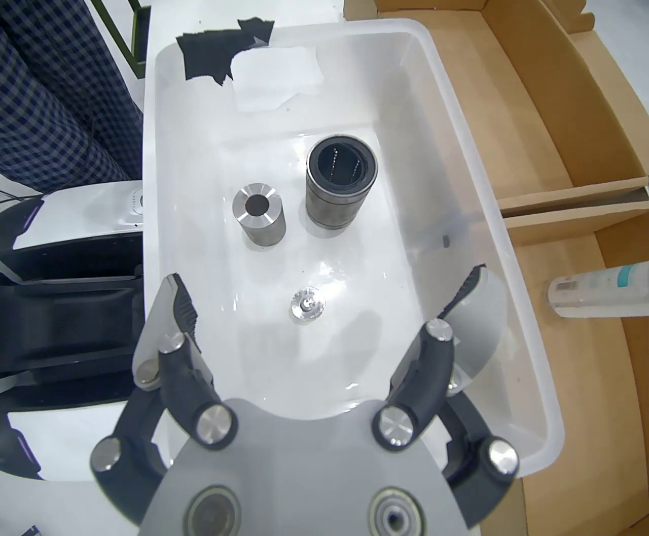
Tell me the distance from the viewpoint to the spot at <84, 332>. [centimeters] about 47.4 cm
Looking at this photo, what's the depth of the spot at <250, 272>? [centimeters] about 22.6 cm
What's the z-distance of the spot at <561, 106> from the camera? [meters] about 0.245 m
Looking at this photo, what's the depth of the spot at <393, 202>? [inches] about 9.6 in
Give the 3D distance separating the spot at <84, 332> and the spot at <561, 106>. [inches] about 33.7 in
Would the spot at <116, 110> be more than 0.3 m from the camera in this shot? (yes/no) yes
